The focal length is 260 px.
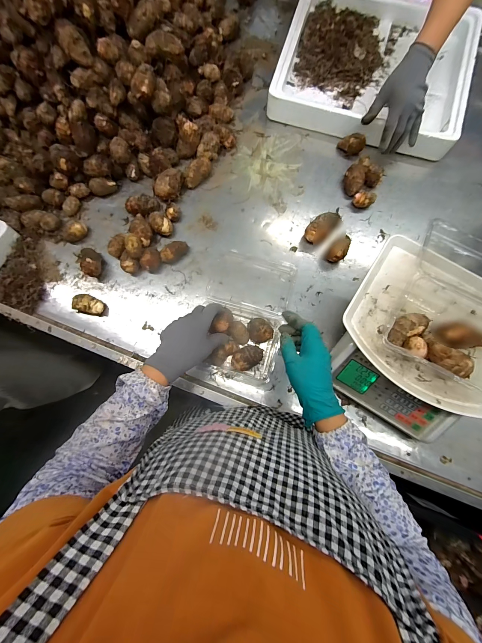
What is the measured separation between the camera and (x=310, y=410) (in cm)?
36.0

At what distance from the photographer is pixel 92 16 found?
0.511 meters

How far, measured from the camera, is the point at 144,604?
0.491ft

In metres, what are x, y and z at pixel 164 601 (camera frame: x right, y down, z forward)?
(-0.045, 0.164, 0.153)

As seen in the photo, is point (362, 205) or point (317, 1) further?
point (317, 1)

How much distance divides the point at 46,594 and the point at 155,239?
57.6 centimetres

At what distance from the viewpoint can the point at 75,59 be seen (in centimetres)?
51.3

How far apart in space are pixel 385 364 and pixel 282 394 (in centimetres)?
20.3

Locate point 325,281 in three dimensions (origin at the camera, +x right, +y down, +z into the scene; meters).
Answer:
(0.188, -0.090, 0.584)

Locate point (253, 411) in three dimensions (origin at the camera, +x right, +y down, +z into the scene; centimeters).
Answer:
(2.0, 14.5, 42.0)

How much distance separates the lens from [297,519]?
214 mm

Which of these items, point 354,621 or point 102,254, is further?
point 102,254

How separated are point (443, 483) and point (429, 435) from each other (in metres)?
0.105

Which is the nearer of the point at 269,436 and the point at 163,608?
the point at 163,608

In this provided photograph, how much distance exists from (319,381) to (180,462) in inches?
8.42

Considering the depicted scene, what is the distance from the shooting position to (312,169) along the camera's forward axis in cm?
63.3

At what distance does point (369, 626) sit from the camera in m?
0.162

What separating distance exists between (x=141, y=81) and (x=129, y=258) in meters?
0.352

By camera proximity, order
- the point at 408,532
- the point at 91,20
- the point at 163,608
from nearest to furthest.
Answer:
the point at 163,608 < the point at 408,532 < the point at 91,20

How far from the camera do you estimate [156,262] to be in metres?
0.571

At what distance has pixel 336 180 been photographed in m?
0.634

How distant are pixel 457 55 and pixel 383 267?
66.5 cm

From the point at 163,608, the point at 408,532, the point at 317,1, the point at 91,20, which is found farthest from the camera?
the point at 317,1
